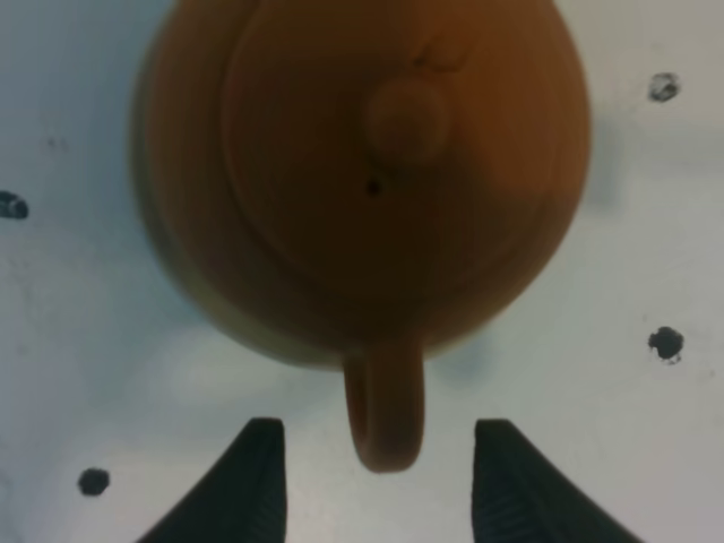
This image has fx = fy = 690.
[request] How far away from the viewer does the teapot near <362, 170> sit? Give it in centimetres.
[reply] Around 11.0 centimetres.
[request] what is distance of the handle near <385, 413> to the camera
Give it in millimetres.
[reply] Around 130 millimetres.
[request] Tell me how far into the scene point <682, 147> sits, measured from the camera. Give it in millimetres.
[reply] Around 190 millimetres.
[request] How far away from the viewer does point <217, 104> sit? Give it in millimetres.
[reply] Around 114 millimetres.
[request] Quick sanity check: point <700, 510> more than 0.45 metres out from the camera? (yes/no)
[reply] No.
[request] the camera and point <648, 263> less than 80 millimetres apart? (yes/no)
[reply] No.
